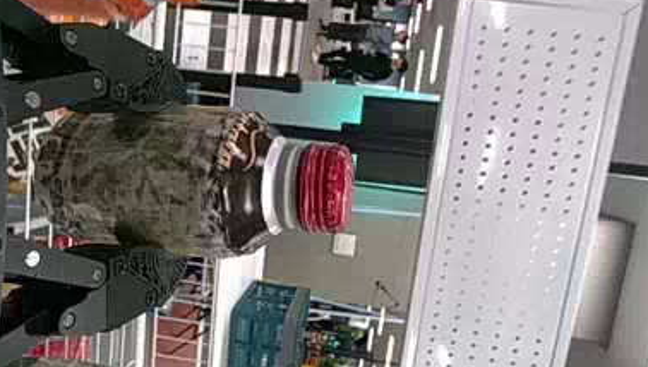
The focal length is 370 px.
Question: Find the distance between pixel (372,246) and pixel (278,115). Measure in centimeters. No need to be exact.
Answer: 93 centimeters

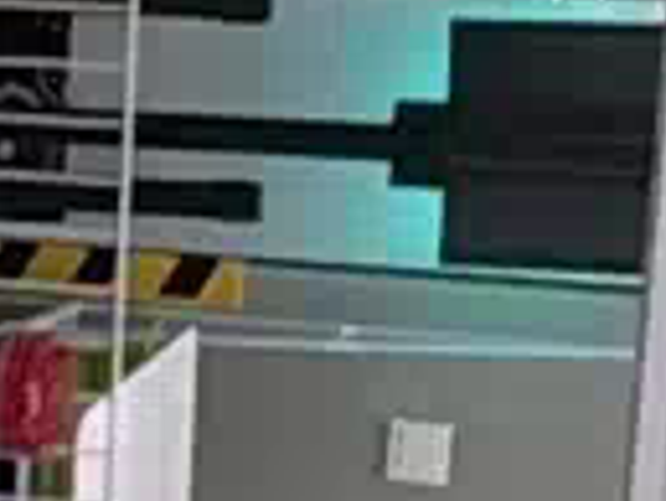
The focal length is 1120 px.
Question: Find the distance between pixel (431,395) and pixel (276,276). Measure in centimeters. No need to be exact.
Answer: 39 centimeters

